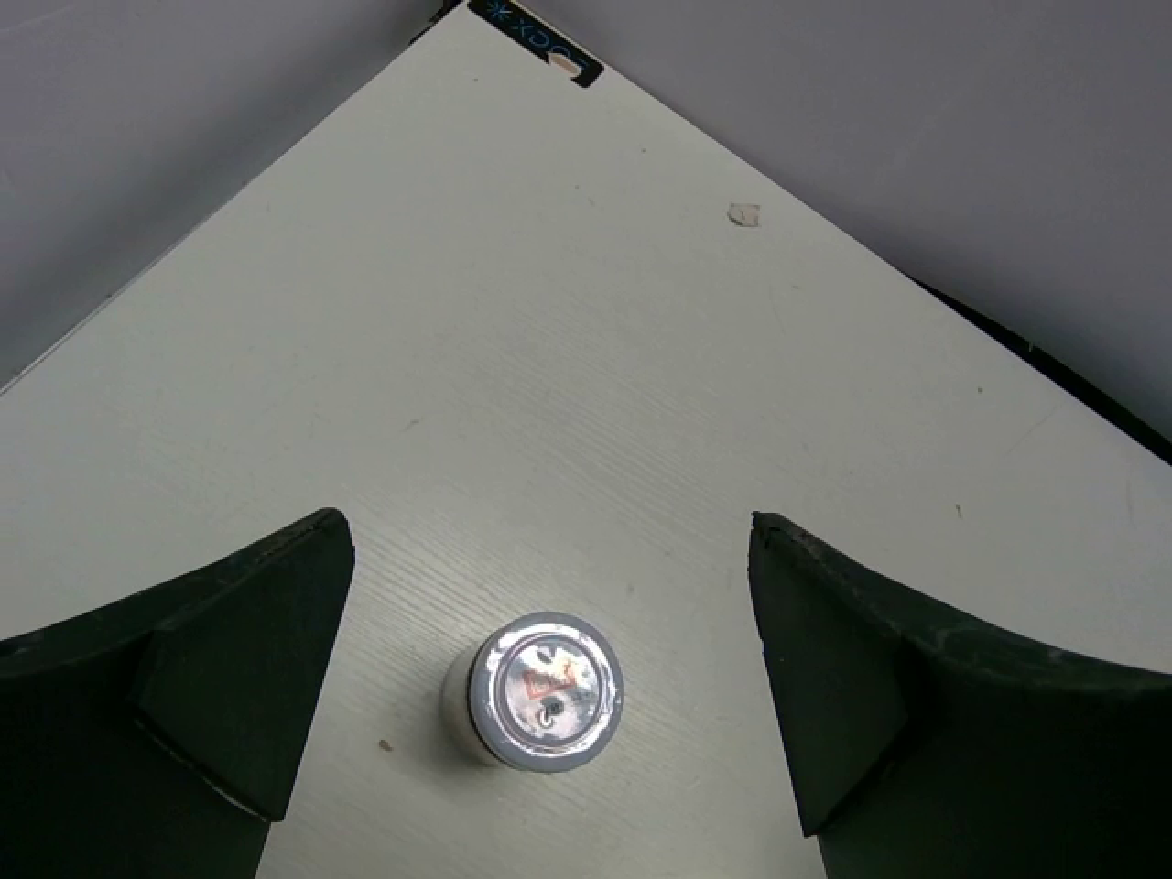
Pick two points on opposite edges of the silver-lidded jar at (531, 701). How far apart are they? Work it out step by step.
Actual size ≈ 5.8 cm
Edges: (531, 614), (531, 770)
Apparent size = 770 − 614 = 156 px
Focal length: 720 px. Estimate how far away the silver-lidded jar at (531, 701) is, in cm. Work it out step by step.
Distance from the camera = focal length × actual size ÷ apparent size = 720 × 5.8 ÷ 156 = 26.8 cm
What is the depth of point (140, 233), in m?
0.415
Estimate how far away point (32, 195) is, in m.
0.338
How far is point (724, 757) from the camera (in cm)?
38.9
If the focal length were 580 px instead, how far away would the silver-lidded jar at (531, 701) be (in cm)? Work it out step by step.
Distance from the camera = focal length × actual size ÷ apparent size = 580 × 5.8 ÷ 156 = 21.6 cm
